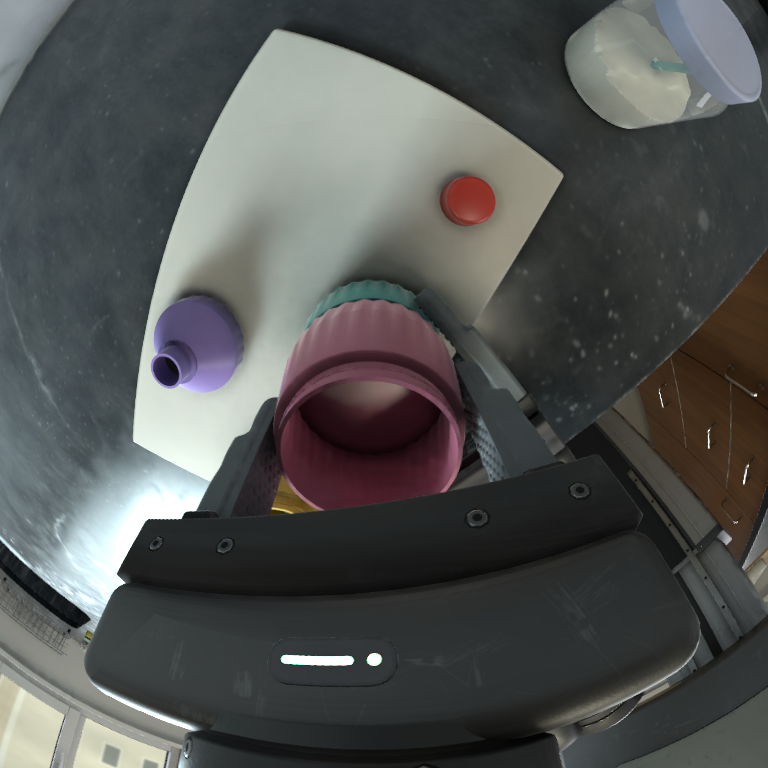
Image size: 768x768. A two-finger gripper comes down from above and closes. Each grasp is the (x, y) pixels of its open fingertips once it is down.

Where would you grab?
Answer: [[453, 161], [477, 241]]

